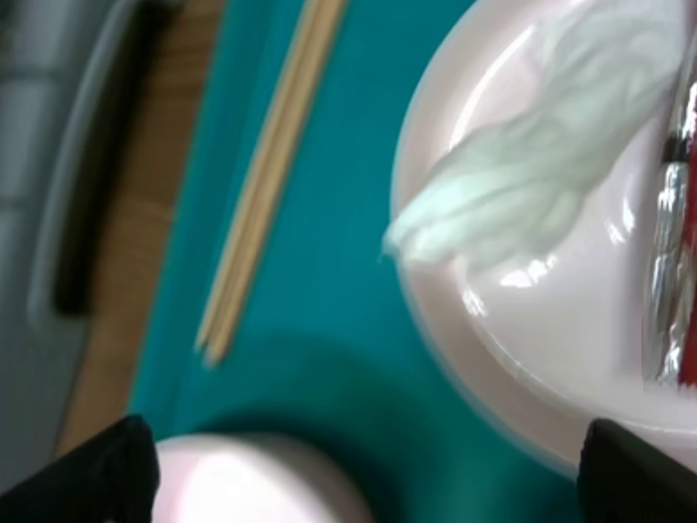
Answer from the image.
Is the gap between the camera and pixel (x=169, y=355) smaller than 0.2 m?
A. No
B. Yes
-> A
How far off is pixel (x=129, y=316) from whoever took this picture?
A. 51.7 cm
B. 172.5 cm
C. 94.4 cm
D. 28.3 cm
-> D
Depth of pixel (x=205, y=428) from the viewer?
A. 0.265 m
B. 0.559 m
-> A
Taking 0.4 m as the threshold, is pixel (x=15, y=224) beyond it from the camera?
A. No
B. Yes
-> A
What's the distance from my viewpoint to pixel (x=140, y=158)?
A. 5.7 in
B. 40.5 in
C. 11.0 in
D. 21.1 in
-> C
